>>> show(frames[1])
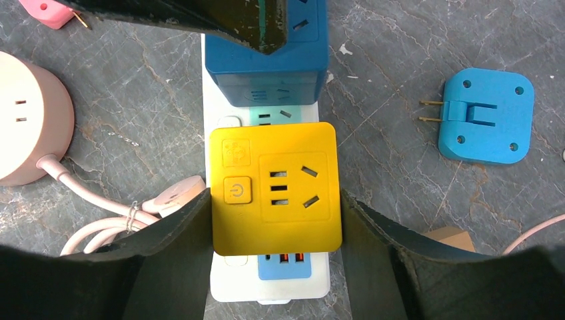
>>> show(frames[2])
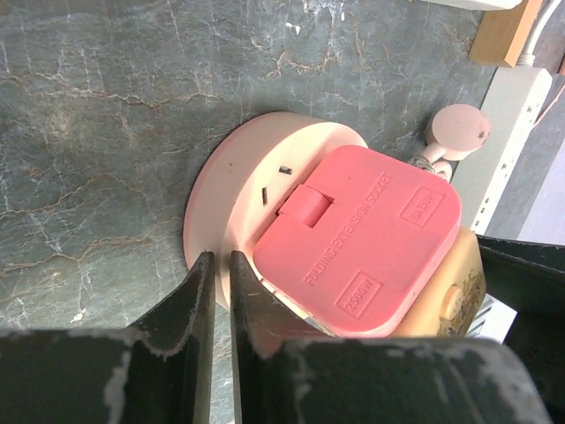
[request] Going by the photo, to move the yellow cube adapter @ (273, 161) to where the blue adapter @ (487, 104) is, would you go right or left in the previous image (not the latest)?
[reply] Right
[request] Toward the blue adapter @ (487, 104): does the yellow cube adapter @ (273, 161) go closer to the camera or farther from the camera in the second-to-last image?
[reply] Farther
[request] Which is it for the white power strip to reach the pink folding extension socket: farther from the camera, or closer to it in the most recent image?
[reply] Closer
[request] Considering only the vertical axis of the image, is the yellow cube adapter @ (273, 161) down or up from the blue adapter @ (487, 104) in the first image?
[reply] Down
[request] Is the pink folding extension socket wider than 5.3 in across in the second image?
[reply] No
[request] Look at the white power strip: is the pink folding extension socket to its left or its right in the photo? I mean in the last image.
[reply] Left
